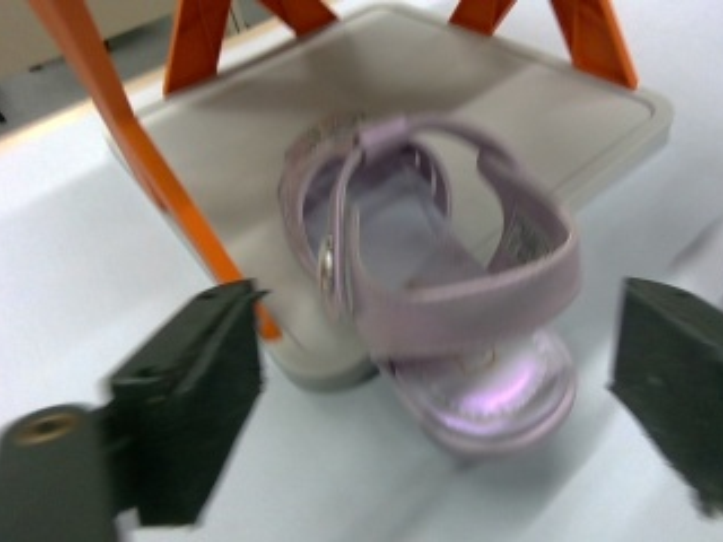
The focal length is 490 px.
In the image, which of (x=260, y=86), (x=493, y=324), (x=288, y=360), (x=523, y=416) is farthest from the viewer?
(x=260, y=86)

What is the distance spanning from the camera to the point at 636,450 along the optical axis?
15.3 centimetres

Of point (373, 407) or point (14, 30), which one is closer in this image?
point (373, 407)

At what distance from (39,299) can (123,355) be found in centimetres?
6.6

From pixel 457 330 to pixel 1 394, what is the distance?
19.8 cm

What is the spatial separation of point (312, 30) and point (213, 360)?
0.362 metres

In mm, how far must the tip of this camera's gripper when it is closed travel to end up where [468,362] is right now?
46

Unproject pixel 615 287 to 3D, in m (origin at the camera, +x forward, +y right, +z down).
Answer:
(0.194, 0.105, 0.007)

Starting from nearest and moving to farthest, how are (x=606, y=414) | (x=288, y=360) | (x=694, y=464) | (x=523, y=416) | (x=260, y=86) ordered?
1. (x=694, y=464)
2. (x=523, y=416)
3. (x=606, y=414)
4. (x=288, y=360)
5. (x=260, y=86)

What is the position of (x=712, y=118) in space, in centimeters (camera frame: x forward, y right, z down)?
(25.4, 19.3, -8.4)

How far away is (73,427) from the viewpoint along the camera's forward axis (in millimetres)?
64

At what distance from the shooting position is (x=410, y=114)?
0.287 m

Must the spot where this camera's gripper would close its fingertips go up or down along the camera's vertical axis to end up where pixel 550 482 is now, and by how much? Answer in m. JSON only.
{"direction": "down", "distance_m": 0.060}

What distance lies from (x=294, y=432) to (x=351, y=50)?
27.9 cm

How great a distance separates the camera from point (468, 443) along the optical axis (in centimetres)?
14.3

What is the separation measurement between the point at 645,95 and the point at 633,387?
23.2 centimetres

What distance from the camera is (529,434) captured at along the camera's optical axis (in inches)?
5.54

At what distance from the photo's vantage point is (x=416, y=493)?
0.516 ft

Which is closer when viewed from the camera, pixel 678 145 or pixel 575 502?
pixel 575 502

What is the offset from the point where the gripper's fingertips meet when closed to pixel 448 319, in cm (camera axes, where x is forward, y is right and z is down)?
(0.7, 0.3, 0.4)

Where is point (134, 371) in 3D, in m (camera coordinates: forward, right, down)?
(0.070, -0.031, 0.014)

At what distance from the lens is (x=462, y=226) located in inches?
8.62

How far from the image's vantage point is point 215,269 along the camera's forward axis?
18.2 cm

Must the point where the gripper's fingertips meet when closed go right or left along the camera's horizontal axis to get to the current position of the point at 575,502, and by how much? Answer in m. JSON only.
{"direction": "right", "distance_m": 0.048}

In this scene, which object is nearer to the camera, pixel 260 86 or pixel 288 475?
pixel 288 475

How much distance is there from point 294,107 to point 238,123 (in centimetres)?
3.6

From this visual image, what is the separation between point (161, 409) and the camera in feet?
0.219
